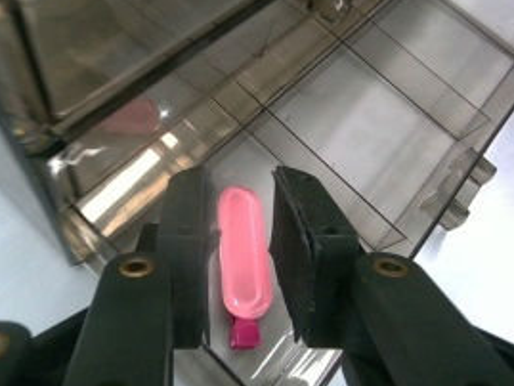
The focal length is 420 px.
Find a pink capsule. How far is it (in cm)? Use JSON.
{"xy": [245, 251], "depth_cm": 12.4}
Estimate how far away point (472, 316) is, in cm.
15.0
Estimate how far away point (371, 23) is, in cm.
20.6
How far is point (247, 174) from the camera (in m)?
0.16
